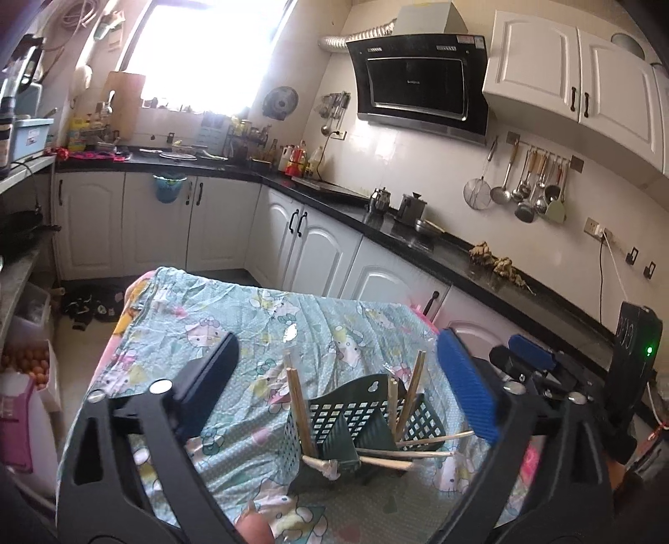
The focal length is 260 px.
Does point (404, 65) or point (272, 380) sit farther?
point (404, 65)

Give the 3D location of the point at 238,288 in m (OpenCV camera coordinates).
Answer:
(-0.236, 0.053, 0.610)

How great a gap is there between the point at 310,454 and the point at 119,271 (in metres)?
1.469

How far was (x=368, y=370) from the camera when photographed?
1.567 ft

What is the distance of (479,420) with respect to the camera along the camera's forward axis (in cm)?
7.2

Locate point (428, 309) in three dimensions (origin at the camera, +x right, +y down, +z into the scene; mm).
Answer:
(309, 138, 798)

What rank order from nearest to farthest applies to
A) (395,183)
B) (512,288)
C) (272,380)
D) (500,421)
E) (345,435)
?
(500,421)
(345,435)
(272,380)
(512,288)
(395,183)

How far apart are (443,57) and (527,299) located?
1.165 meters

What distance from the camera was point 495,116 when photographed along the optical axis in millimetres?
957

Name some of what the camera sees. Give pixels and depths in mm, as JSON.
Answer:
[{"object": "dark green perforated basket", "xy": [363, 414], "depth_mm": 278}]

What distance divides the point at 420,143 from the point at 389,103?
311mm

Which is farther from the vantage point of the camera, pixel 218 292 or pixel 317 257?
pixel 317 257

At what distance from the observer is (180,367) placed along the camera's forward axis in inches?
13.29

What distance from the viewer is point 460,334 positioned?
0.727 m

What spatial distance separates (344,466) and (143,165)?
54.48 inches

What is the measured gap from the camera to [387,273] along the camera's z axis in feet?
3.004

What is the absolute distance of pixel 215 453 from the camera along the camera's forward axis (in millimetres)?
234

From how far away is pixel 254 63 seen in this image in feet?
4.864
